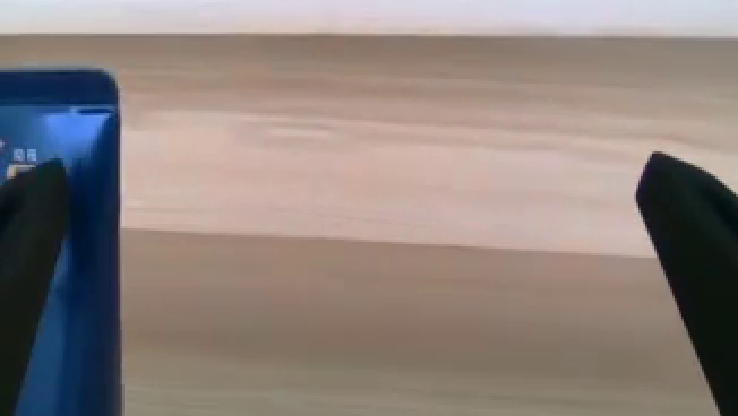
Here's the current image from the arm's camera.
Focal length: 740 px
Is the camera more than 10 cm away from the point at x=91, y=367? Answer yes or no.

yes

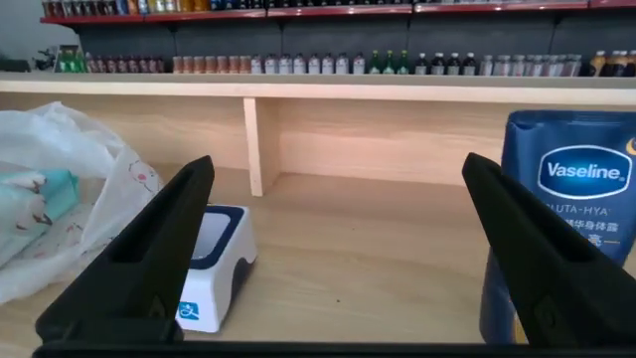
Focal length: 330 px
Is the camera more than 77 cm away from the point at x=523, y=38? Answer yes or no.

yes

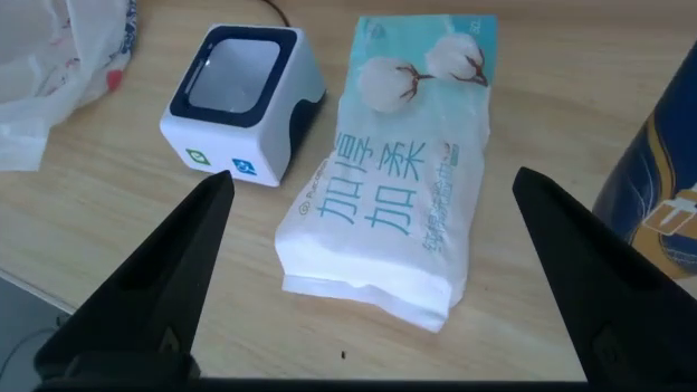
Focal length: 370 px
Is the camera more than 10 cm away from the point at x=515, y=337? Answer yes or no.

yes

